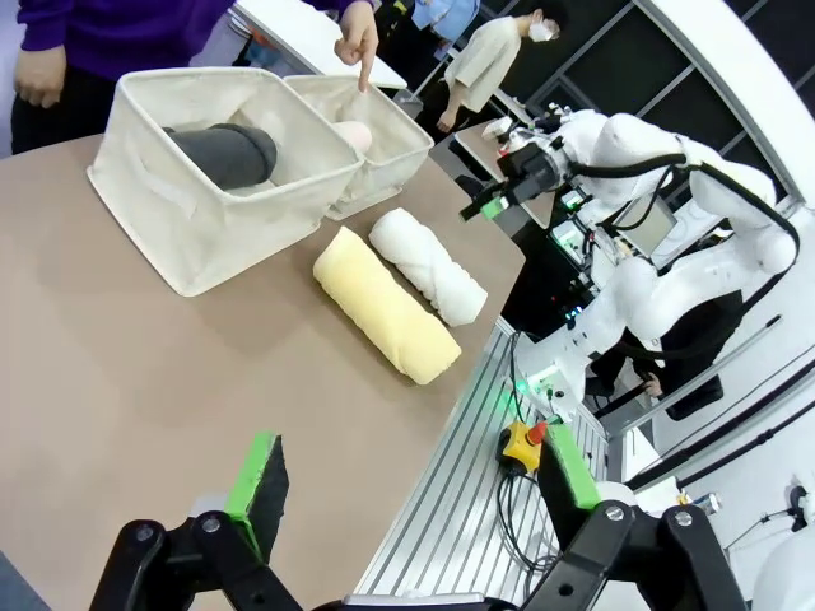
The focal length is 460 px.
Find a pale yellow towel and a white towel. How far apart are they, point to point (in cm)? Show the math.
Pale yellow towel: pixel (414, 340), depth ≈ 56.2 cm
White towel: pixel (403, 241), depth ≈ 69.5 cm
Difference across the image ≈ 14.3 cm
Depth difference = 69.5 - 56.2 = 13.3 cm
Total distance = sqrt(difference across the image^2 + depth difference^2) = sqrt(14.3^2 + 13.3^2) = 19.5 cm
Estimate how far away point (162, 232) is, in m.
0.424
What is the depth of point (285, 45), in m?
1.125
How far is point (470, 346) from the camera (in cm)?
74.6
